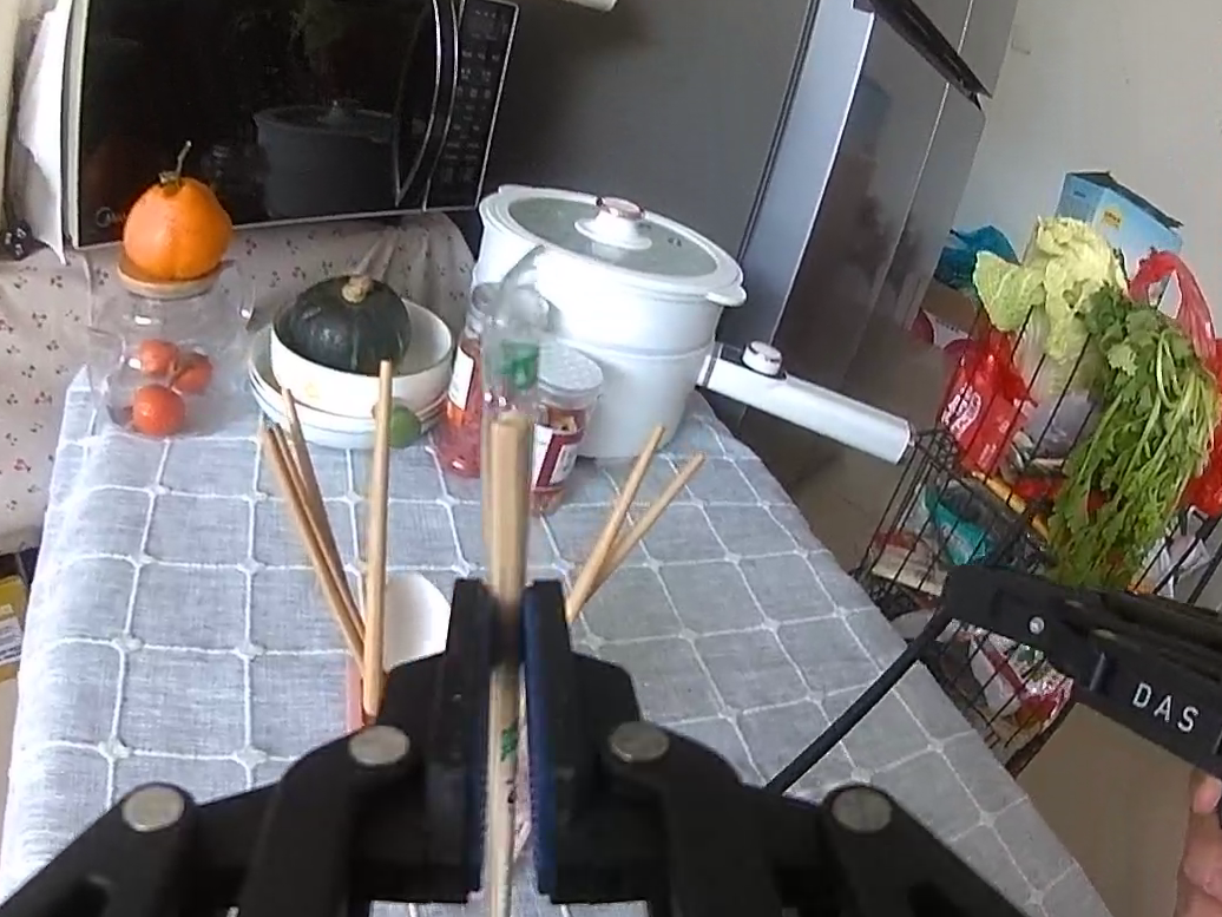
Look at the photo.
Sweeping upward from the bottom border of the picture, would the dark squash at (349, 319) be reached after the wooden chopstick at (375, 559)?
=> Yes
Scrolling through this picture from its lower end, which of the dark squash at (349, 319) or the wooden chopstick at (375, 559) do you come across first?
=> The wooden chopstick
